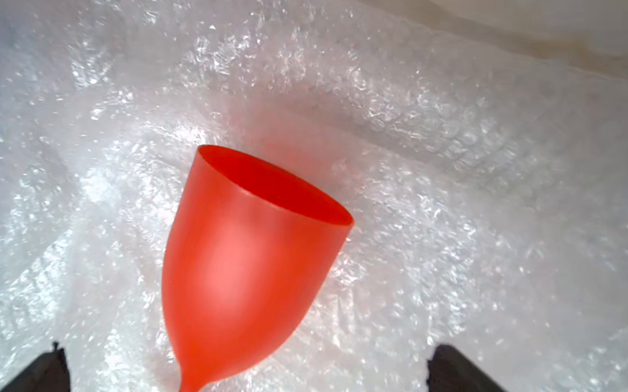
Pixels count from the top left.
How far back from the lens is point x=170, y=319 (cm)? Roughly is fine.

18 centimetres

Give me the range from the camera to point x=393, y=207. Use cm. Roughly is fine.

23 centimetres

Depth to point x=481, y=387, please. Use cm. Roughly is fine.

9 centimetres

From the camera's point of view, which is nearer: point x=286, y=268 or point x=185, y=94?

point x=286, y=268

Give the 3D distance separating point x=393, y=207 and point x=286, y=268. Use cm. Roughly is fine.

9 centimetres

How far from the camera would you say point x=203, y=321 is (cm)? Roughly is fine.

17 centimetres

